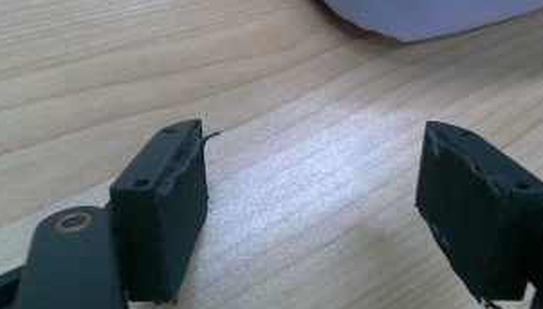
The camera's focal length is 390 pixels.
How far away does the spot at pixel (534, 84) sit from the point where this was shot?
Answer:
Approx. 15.7 cm.
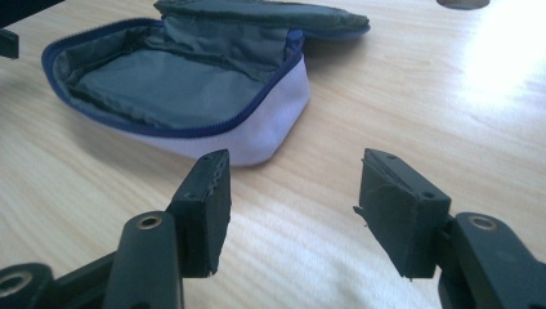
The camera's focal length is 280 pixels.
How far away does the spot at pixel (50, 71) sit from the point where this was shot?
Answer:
Approx. 21.8 cm.
